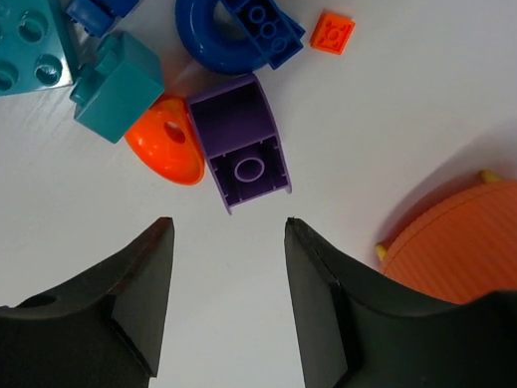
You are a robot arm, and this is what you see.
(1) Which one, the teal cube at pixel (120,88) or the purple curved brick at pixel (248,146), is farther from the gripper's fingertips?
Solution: teal cube
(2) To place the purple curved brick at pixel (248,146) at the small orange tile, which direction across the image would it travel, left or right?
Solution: right
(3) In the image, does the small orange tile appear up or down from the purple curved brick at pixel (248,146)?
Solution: up
